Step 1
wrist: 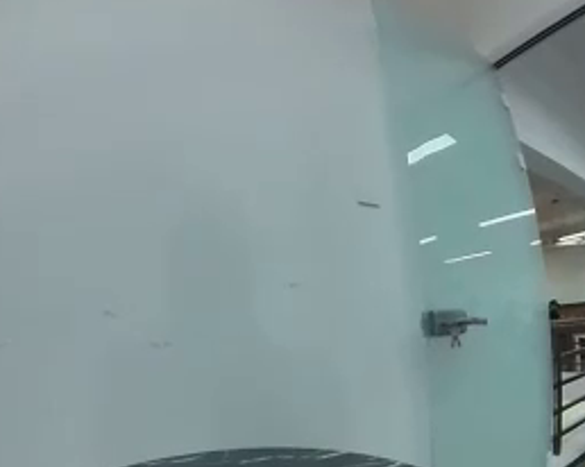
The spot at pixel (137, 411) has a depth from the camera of 683 mm.
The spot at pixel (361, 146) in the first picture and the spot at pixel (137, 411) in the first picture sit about 1058 mm from each other.
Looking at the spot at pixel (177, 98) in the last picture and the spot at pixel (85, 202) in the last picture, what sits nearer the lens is the spot at pixel (85, 202) in the last picture.
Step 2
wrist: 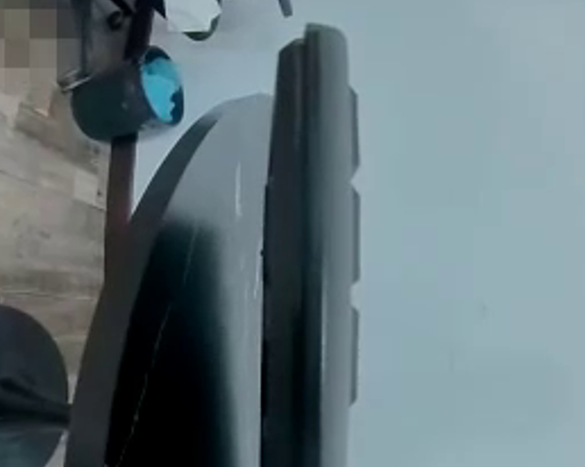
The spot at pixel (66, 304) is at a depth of 835 mm.
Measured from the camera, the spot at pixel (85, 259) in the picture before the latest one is 753 mm away.
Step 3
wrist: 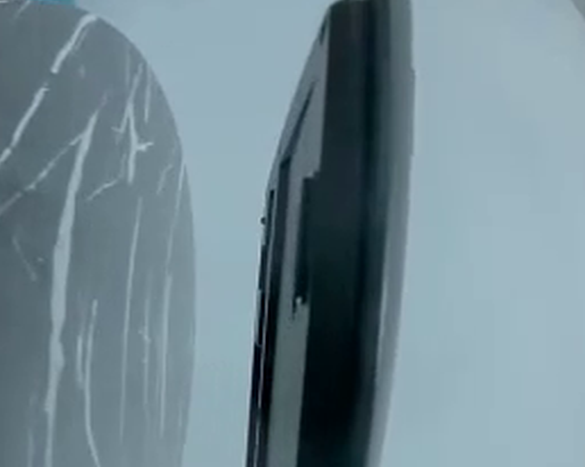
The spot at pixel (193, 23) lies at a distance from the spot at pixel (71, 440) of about 993 mm.
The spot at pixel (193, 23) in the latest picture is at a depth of 884 mm.
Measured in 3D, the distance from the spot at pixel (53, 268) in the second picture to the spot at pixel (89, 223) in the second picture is 198 mm.
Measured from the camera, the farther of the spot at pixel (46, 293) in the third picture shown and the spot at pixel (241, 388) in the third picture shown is the spot at pixel (241, 388) in the third picture shown.
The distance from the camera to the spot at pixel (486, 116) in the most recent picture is 922 mm.
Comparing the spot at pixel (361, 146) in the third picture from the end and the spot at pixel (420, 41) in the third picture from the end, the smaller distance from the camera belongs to the spot at pixel (361, 146) in the third picture from the end.
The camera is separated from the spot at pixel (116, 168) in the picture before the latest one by 1064 mm.
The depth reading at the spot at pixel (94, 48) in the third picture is 264 mm.
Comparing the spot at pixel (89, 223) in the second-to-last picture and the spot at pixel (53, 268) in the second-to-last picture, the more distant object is the spot at pixel (89, 223) in the second-to-last picture.
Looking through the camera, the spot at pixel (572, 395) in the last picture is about 825 mm away.
